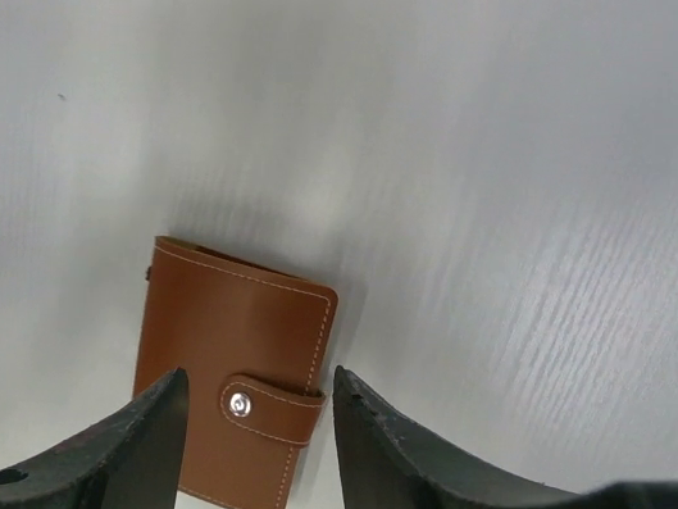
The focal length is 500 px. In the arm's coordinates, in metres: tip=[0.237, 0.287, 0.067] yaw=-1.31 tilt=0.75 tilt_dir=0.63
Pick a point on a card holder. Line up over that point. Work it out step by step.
Card holder: at (245, 326)
Spot straight below the gripper: (296, 347)
Gap right in the image ≈ -0.020 m
Gap up in the image ≈ 0.006 m
Image right, in the arm's axes = (cos(yaw), sin(yaw)) = (cos(-1.31), sin(-1.31)) = (0.258, -0.966)
Image up, in the arm's axes = (-sin(yaw), cos(yaw)) = (0.966, 0.258)
Move = gap right * image right + gap up * image up = -0.020 * (0.258, -0.966) + 0.006 * (0.966, 0.258) = (0.001, 0.021) m
Target = tip + move = (0.237, 0.287) + (0.001, 0.021) = (0.238, 0.308) m
Length of the move = sqrt(0.001^2 + 0.021^2) = 0.021 m
Lined up before moving (within 0.02 m)? 0.021 >= 0.02, so no
